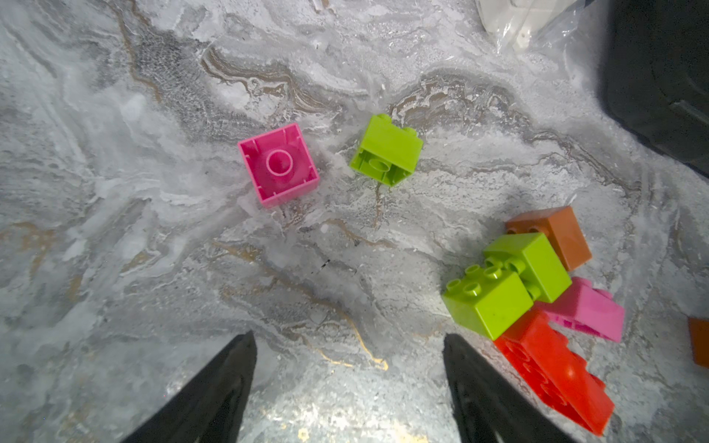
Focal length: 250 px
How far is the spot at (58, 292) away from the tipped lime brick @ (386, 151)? I get 0.173 metres.
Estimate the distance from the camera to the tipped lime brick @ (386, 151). The depth is 0.129 metres.
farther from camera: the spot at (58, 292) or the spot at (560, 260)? That would be the spot at (560, 260).
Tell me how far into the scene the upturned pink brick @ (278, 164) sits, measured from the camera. 0.131 metres from the camera.
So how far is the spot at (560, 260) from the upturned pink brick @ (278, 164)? ~0.169 metres
